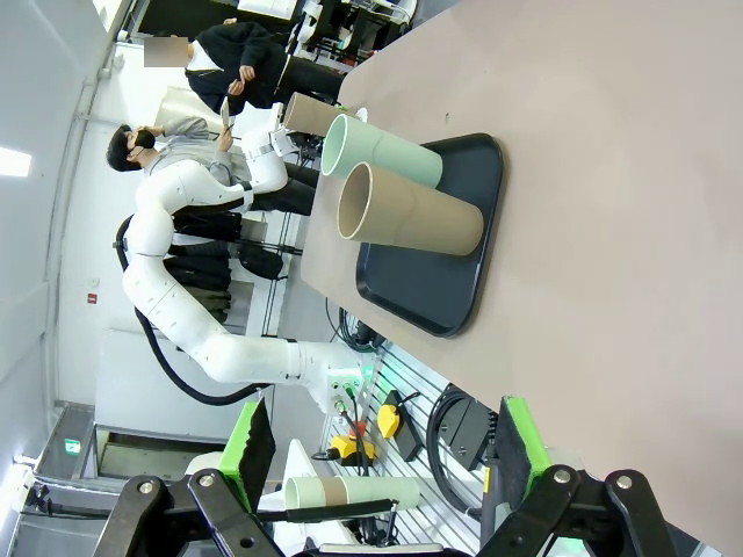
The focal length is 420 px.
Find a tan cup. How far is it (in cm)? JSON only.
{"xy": [388, 209], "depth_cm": 42.3}
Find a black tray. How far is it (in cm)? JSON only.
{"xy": [426, 287], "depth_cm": 58.6}
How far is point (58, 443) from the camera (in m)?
3.331
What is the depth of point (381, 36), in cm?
282.7
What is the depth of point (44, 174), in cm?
267.7
